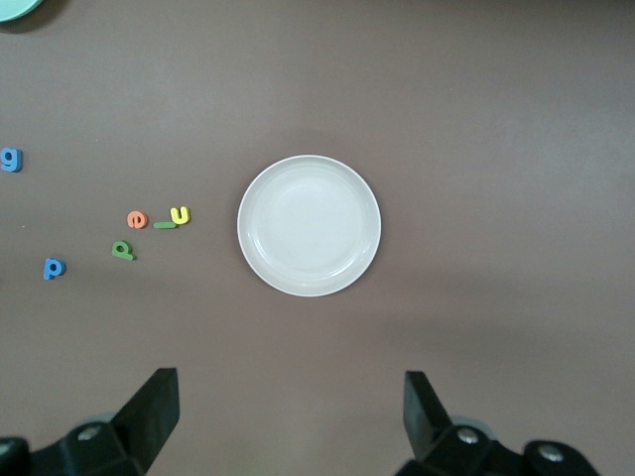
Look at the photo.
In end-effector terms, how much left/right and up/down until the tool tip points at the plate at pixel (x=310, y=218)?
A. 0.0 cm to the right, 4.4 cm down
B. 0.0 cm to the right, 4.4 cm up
B. 0.0 cm to the right, 4.4 cm up

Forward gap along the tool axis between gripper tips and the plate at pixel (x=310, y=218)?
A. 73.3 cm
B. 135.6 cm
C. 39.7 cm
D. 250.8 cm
C. 39.7 cm

